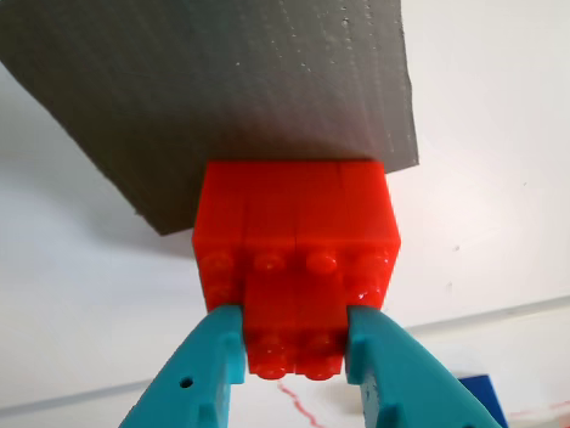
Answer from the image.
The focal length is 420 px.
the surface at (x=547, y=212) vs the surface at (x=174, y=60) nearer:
surface at (x=174, y=60)
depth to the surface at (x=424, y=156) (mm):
76
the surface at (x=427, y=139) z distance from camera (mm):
73
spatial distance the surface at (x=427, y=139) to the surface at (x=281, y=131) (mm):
25
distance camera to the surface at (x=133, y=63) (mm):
61
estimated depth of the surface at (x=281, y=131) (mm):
71
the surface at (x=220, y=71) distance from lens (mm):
62
